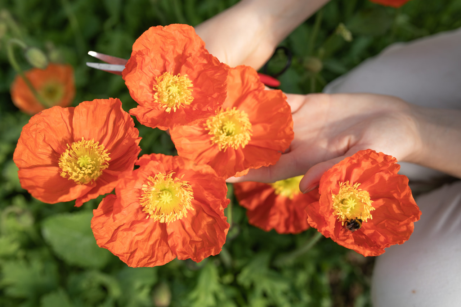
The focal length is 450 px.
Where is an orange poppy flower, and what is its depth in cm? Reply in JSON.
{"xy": [163, 213], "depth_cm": 34.1}
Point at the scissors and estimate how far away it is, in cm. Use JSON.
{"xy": [121, 63], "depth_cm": 40.5}
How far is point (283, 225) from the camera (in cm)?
46.5
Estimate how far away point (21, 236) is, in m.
0.54
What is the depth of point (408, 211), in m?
0.34
